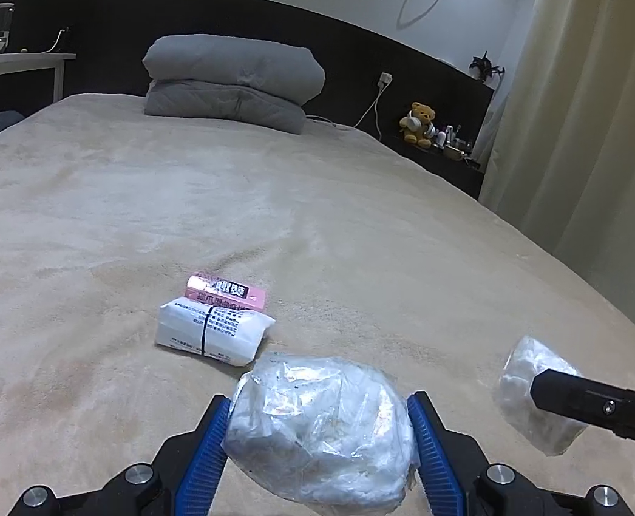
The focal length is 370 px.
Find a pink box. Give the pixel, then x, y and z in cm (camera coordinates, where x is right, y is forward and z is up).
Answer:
(227, 293), at (-7.1, 29.0, -2.7)

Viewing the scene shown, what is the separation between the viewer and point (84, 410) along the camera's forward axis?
0.598 ft

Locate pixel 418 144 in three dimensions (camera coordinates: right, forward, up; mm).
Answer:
(561, 2006, 654)

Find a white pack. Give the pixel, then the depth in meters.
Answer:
[213, 330], 0.251 meters

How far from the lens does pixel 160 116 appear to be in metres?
1.172

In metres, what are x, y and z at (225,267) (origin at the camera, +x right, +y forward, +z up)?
(-0.089, 0.356, -0.008)

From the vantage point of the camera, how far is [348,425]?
9.2cm

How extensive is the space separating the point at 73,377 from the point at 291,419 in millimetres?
192

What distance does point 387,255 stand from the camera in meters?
0.506

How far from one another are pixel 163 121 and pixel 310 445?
4.002ft

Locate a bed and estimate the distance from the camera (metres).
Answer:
(48, 281), 0.264 metres

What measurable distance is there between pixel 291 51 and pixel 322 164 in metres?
0.739

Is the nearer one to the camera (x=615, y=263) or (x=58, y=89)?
(x=615, y=263)

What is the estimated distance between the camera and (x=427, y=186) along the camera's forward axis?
1.070 m

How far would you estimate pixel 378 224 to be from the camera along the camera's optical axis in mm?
613

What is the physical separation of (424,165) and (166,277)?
6.315 feet

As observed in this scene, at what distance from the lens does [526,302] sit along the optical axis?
0.515 m

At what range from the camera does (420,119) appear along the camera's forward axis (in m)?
1.981

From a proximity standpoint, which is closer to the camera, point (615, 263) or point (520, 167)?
point (615, 263)

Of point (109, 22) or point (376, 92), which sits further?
point (376, 92)
